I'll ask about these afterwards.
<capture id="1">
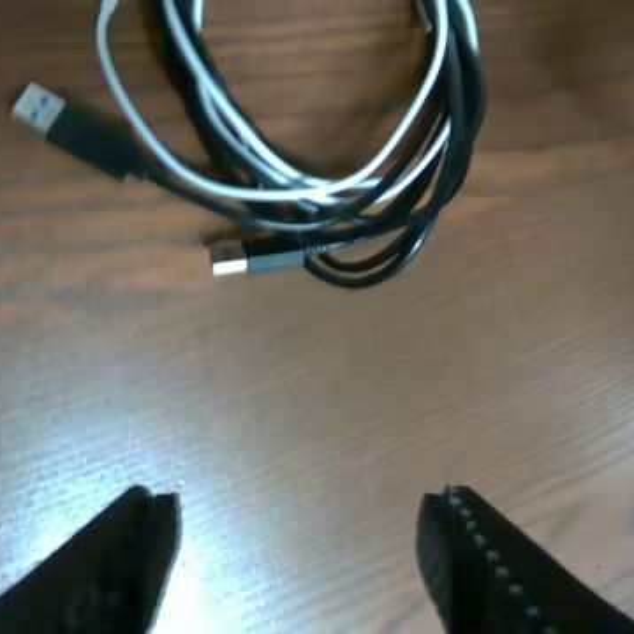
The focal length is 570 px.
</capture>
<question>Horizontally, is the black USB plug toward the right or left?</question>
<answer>Left.</answer>
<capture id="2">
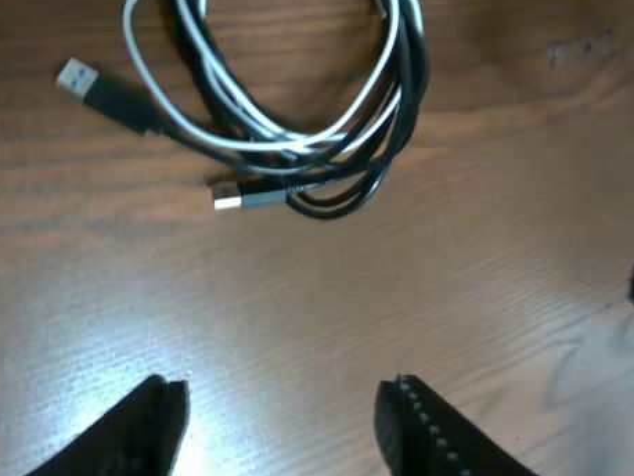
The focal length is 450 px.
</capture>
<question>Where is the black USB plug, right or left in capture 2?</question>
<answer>Left.</answer>
